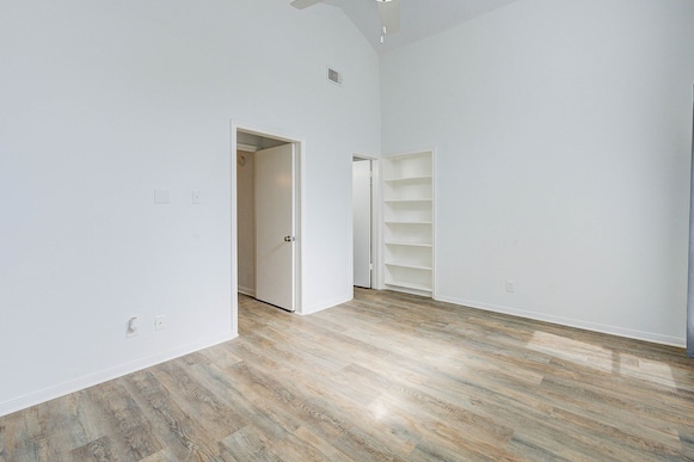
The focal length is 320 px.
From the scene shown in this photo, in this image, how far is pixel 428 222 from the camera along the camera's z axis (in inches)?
174

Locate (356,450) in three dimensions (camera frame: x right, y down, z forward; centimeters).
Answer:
(5, 111, 159)

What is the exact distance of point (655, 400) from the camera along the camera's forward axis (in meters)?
2.03

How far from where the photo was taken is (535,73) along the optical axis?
3502mm

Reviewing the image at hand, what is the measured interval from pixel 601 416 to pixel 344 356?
1.71m

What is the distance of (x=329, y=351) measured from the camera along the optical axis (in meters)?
2.75

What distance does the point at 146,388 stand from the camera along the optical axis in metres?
2.18

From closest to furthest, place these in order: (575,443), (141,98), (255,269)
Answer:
1. (575,443)
2. (141,98)
3. (255,269)

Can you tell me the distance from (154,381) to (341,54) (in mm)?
4068

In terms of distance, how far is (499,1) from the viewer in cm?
360

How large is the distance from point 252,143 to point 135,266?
219 centimetres

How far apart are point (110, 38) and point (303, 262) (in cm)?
255

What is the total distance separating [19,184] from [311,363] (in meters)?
2.27

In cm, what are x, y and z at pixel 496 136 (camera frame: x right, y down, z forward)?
(176, -111, 378)

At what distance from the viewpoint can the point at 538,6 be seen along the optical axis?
345cm

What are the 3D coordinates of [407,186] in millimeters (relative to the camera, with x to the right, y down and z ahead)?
(936, -679, 4899)

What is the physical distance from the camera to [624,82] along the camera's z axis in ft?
9.91

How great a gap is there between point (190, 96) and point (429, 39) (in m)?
3.20

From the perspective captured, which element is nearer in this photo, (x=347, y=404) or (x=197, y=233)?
(x=347, y=404)

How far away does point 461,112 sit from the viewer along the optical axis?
159 inches

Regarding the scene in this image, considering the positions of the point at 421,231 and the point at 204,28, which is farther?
the point at 421,231

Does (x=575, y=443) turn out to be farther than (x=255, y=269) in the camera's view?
No

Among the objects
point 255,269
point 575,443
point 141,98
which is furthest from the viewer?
point 255,269
